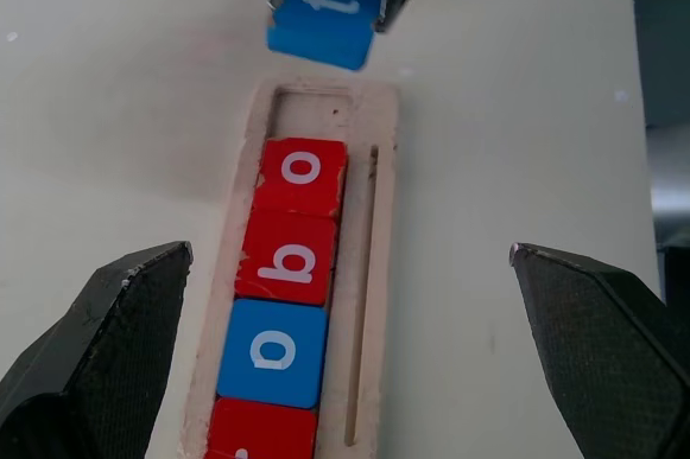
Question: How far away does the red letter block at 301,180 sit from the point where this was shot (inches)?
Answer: 6.6 inches

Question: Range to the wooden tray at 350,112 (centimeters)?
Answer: 19.1 centimeters

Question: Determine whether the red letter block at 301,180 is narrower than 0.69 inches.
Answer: Nope

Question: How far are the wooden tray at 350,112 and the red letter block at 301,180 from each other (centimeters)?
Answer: 4.2 centimeters

